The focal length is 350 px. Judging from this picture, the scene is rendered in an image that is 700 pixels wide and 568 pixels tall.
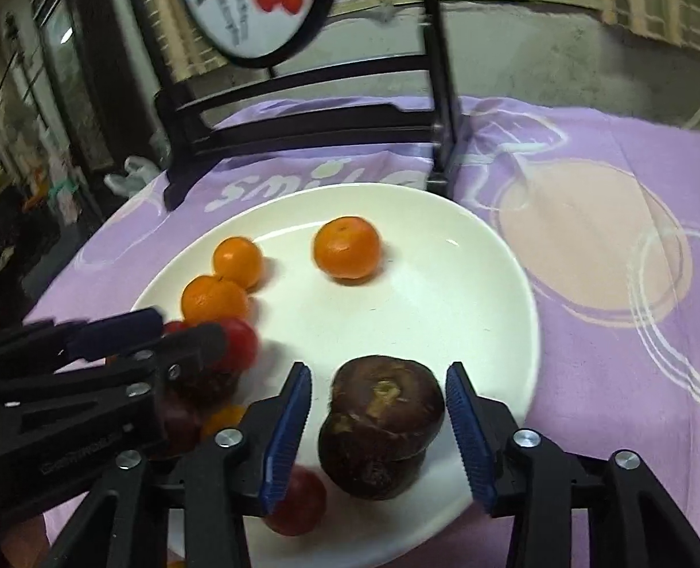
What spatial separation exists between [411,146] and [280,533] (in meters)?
0.338

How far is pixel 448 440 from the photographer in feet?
0.449

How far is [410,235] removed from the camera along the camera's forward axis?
227mm

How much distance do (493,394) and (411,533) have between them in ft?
0.230

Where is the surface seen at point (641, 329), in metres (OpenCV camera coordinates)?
(0.157, 0.025, 0.143)

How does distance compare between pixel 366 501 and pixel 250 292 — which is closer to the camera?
pixel 366 501

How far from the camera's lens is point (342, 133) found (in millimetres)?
327

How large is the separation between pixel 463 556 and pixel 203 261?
0.255 m

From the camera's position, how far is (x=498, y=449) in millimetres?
69

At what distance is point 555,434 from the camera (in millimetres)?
130

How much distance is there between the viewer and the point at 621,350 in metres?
0.142

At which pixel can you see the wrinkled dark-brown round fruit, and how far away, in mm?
(385, 396), 99 mm

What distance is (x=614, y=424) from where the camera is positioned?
0.396ft

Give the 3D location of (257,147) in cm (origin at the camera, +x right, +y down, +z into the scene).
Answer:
(-11.0, -15.9, 38.1)

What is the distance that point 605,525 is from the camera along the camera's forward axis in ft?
0.146

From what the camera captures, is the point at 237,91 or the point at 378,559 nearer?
the point at 378,559

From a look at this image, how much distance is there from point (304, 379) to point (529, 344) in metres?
0.094

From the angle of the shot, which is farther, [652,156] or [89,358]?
[652,156]
